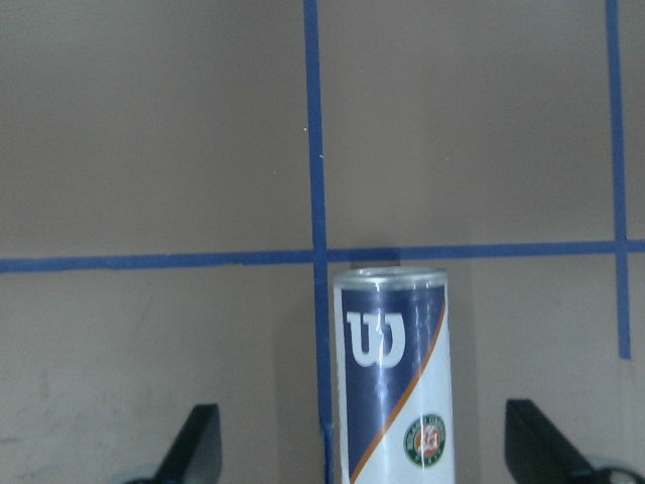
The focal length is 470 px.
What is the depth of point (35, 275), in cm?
31.7
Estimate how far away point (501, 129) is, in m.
0.35
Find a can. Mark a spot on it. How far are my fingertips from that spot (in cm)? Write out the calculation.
Where the fingertips would meet: pixel (359, 412), depth ≈ 16.0 cm
Can: pixel (390, 310), depth ≈ 26.5 cm
Ahead = object depth − fingertip depth = 26.5 − 16.0 = 10.5 cm
Right of the fingertips ≈ 2.6 cm
Down from the fingertips ≈ -2.0 cm
Distance = √(ahead² + right² + down²) = √(10.5² + 2.6² + (-2.0)²) = 11.0 cm
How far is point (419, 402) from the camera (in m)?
0.27
